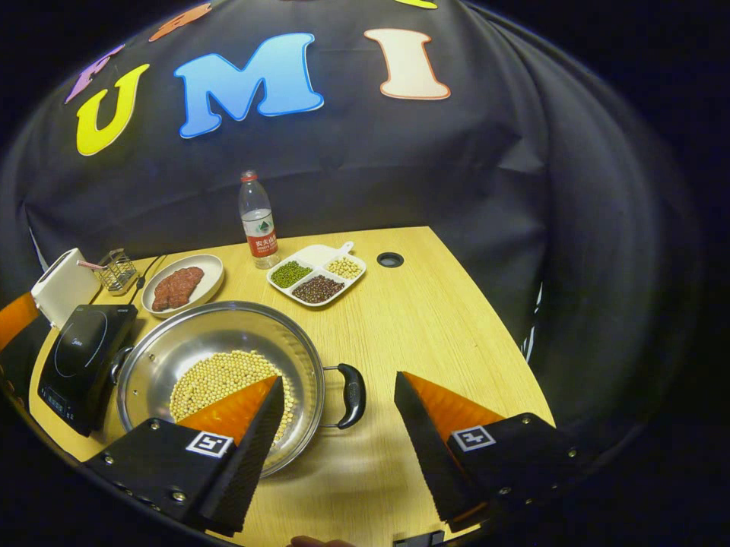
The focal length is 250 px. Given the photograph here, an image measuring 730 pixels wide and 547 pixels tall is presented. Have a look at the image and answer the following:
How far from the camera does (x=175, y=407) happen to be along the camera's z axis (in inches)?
7.78

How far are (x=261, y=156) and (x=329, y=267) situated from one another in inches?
13.23

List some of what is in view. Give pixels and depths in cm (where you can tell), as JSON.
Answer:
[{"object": "flat black induction cooktop", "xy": [80, 356]}, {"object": "wooden desk", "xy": [438, 334], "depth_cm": 33.8}]

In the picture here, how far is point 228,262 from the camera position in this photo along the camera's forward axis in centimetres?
51.9

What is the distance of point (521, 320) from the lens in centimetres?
69.1

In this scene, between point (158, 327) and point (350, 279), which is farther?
point (350, 279)

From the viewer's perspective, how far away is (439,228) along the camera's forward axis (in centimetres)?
63.7

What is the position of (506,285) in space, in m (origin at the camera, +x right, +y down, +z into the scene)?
(0.434, 0.037, 0.653)

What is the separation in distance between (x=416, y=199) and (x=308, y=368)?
0.510m

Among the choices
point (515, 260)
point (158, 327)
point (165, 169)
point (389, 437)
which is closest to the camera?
point (389, 437)

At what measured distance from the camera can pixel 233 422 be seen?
0.080m

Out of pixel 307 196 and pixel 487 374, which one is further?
pixel 307 196

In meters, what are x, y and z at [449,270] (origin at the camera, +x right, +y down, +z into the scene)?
(0.169, -0.007, 0.467)

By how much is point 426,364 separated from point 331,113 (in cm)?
57.0

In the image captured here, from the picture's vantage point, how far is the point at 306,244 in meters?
0.570

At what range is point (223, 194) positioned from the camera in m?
0.500

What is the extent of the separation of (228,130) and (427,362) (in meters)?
0.649

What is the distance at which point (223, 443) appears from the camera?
5.7 cm
